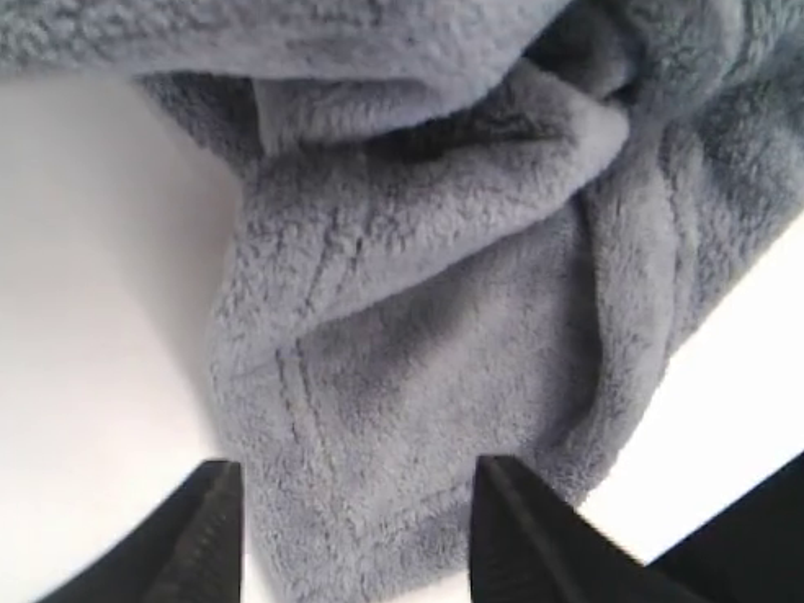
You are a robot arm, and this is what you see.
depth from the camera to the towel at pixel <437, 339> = 8 inches
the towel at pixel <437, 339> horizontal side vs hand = Right
